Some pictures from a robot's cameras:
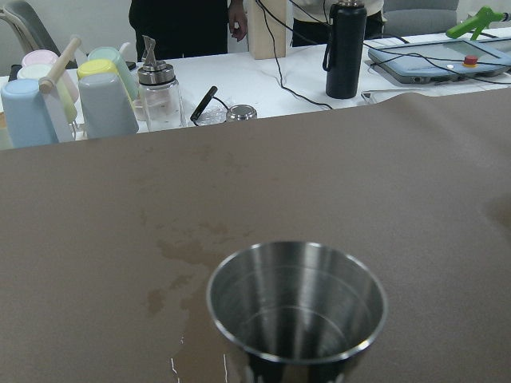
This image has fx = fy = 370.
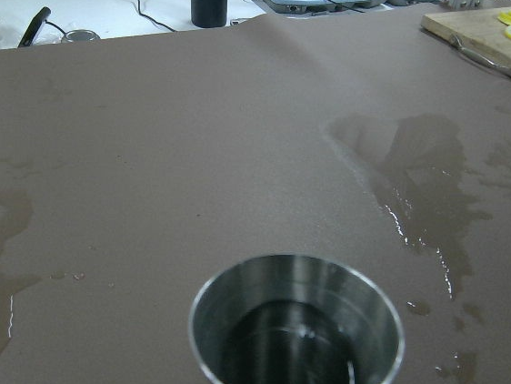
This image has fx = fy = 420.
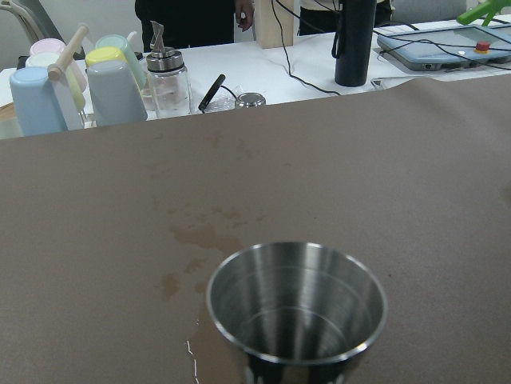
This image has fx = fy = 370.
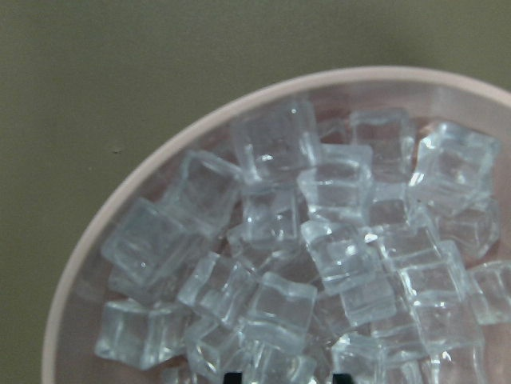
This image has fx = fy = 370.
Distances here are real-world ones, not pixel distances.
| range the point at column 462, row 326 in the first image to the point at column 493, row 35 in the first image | 123 cm. |
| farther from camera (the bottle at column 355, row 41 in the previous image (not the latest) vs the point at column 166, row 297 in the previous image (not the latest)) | The bottle at column 355, row 41 in the previous image (not the latest). |
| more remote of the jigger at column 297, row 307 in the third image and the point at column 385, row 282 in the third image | The point at column 385, row 282 in the third image. |
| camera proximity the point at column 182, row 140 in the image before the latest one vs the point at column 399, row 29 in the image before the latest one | The point at column 182, row 140 in the image before the latest one. |
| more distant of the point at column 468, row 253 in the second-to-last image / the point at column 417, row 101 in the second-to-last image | The point at column 417, row 101 in the second-to-last image. |
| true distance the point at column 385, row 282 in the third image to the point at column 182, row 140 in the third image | 29 cm. |
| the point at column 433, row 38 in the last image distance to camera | 19 cm. |
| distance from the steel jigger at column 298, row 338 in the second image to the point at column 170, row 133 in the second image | 21 cm. |
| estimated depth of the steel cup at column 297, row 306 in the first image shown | 21 cm. |
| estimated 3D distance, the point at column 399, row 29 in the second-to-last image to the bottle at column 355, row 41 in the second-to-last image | 48 cm. |
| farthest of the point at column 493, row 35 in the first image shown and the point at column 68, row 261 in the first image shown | The point at column 493, row 35 in the first image shown. |
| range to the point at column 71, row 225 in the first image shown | 36 cm. |
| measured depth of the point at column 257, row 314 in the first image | 21 cm. |
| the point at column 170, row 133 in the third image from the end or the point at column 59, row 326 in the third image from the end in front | The point at column 59, row 326 in the third image from the end. |
